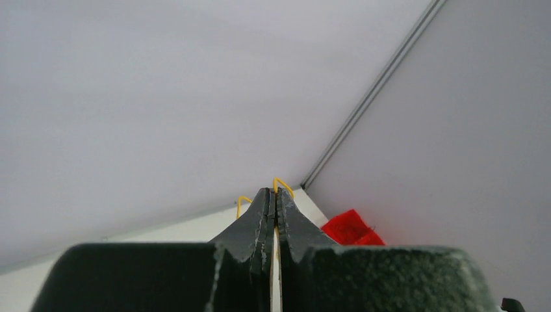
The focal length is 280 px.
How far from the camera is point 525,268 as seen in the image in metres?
0.735

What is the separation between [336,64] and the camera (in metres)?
0.756

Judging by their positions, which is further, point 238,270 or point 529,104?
point 529,104

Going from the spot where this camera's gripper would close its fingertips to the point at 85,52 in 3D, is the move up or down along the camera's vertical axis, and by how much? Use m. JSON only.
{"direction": "up", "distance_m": 0.156}

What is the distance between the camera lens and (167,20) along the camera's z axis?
1.346 ft

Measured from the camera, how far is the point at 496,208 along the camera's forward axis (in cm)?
76.6

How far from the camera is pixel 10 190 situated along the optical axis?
45.1cm

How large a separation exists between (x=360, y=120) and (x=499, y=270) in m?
0.612

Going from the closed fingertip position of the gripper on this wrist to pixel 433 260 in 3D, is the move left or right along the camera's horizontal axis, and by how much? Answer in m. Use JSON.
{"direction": "right", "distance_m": 0.019}

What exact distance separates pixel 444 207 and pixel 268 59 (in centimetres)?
70.1

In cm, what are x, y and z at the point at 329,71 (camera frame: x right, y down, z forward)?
(13.6, -22.4, 75.3)

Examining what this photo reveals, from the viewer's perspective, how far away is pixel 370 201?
3.362 feet

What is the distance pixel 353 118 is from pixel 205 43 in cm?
68.4

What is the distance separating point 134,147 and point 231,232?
20.84 inches

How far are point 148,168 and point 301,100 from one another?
42.2 cm

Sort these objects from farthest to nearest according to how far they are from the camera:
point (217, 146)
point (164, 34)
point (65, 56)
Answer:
1. point (217, 146)
2. point (164, 34)
3. point (65, 56)

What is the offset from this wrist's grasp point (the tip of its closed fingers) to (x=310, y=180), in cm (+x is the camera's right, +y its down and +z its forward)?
(13.8, 9.1, 104.9)

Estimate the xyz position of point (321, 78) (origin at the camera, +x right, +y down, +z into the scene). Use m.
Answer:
(0.116, -0.206, 0.757)

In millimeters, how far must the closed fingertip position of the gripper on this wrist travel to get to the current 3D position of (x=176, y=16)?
379

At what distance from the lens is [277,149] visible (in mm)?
882

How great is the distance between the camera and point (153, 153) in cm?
58.0

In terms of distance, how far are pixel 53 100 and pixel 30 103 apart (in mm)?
26

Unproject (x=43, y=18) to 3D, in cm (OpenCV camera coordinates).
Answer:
(-27.5, -15.8, 32.4)

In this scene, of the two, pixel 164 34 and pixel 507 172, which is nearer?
pixel 164 34

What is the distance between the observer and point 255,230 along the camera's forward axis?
86 mm

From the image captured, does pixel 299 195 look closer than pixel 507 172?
No

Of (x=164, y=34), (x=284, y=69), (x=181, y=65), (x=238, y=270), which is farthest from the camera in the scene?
(x=284, y=69)
